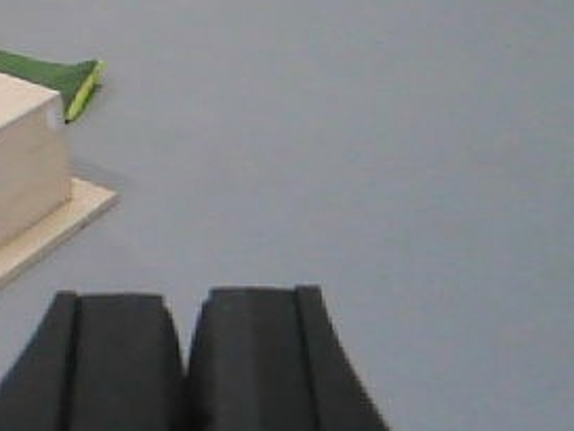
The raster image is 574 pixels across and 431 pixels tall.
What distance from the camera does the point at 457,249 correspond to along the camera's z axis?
5.567ft

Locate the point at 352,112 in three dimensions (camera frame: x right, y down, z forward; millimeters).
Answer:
(131, -205, 2087)

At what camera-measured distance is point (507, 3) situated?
2.546 m

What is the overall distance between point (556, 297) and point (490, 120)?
21.42 inches

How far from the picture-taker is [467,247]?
5.586ft

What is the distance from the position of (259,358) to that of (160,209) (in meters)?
1.692

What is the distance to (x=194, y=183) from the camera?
6.117 ft

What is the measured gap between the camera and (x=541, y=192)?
1837 millimetres

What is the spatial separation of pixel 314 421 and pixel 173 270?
1.549m

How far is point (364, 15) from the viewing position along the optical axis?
2.498 m

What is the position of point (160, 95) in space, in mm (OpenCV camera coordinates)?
(-263, -250, 2165)

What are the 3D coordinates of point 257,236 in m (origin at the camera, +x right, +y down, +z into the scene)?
(-0.048, 0.035, 1.727)

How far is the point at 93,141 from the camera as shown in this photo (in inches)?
78.68

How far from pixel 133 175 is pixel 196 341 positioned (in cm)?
178.2

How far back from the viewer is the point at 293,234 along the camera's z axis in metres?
1.726

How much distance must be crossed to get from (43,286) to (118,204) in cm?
25.1

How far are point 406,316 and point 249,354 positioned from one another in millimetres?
1455

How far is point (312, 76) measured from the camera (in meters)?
2.220
